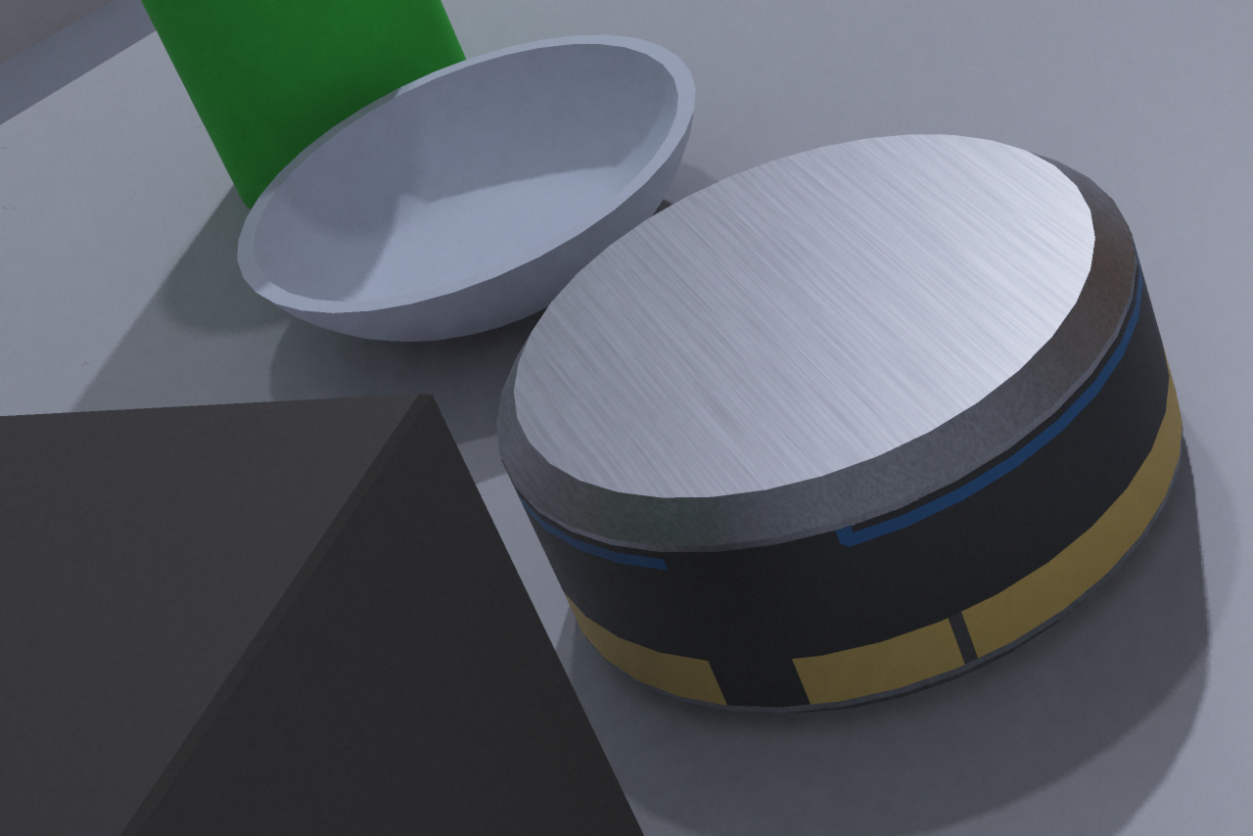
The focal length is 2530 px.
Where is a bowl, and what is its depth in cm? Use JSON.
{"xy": [472, 189], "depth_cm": 44.9}
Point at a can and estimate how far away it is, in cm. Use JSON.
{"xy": [845, 423], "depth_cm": 29.7}
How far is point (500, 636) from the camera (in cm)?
25.8
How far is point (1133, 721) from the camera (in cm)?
29.2
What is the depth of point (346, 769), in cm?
23.4
